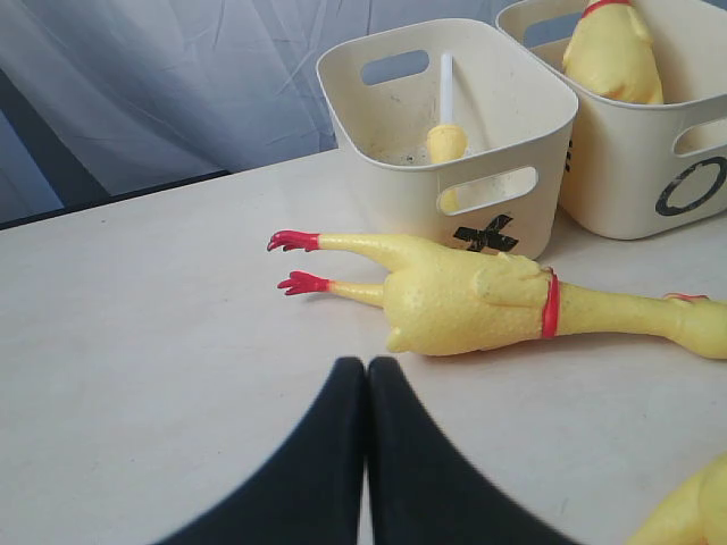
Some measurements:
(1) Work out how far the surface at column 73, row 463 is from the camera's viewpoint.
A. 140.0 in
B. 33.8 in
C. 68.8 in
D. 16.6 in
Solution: D
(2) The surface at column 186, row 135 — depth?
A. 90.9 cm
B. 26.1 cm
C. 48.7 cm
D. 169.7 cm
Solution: A
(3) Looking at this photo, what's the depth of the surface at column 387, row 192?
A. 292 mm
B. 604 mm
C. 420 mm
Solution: C
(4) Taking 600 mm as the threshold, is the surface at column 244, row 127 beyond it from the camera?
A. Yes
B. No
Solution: A
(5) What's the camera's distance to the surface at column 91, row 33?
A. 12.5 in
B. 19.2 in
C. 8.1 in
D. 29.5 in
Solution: D
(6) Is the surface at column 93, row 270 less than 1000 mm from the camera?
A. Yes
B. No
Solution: A
